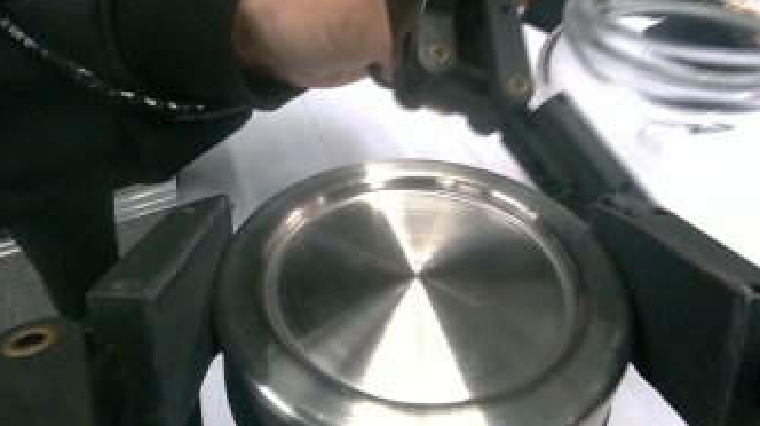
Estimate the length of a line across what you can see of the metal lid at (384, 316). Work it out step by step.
Physical span ~ 6.2 cm
Edge pixels: (218, 316), (628, 316)
Apparent span = 628 - 218 = 410 px
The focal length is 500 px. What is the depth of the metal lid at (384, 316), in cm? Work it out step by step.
Depth = focal length * physical span / apparent span = 500 * 6.2 / 410 = 7.6 cm
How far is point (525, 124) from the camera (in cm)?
13.8
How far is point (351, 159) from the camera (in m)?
0.355
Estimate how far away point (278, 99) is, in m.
0.245
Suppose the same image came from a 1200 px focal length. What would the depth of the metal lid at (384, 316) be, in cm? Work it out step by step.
Depth = focal length * physical span / apparent span = 1200 * 6.2 / 410 = 18.1 cm
